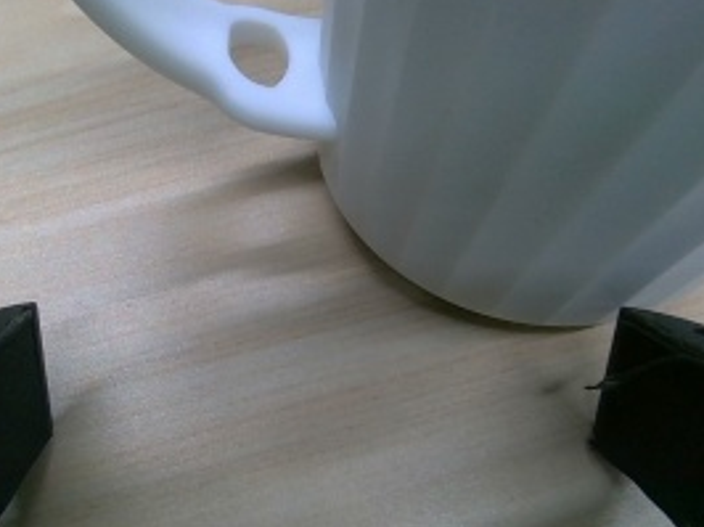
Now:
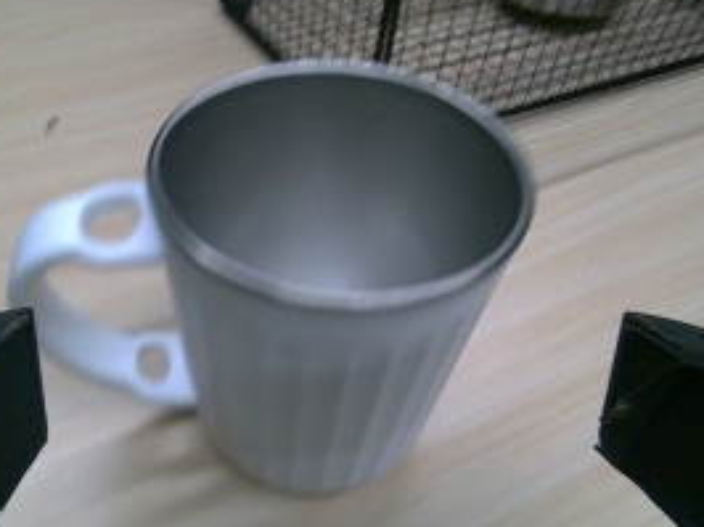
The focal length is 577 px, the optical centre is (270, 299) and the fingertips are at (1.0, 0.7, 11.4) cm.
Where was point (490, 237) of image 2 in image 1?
out of view
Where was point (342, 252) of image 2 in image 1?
out of view
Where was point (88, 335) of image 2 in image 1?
out of view
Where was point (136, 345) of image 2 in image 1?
[229, 18]
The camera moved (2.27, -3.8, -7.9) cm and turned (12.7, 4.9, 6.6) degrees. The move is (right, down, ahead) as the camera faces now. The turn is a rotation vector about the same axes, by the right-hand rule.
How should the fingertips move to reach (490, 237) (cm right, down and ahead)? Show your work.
In image 1: out of view, so can't triangulate
Depth: about 14.3 cm
Right of the camera = (x - centre x) * depth / focal length = (490 - 270) * 14.3 / 577 = 5.5 cm
Down from the camera = (y - centre y) * depth / focal length = (237 - 299) * 14.3 / 577 = -1.5 cm
Offset = (right, down, depth) - fingertips = (5.5, -1.5, 14.3) - (1.0, 0.7, 11.4) = (4.5, -2.2, 2.9) cm
Between the fingers? no
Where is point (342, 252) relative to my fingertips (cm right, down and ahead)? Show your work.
In image 1: out of view, so can't triangulate
Depth: about 18.8 cm
Right of the camera = (x - centre x) * depth / focal length = (342 - 270) * 18.8 / 577 = 2.3 cm
Down from the camera = (y - centre y) * depth / focal length = (252 - 299) * 18.8 / 577 = -1.5 cm
Offset = (right, down, depth) - fingertips = (2.3, -1.5, 18.8) - (1.0, 0.7, 11.4) = (1.3, -2.2, 7.4) cm
Between the fingers? no
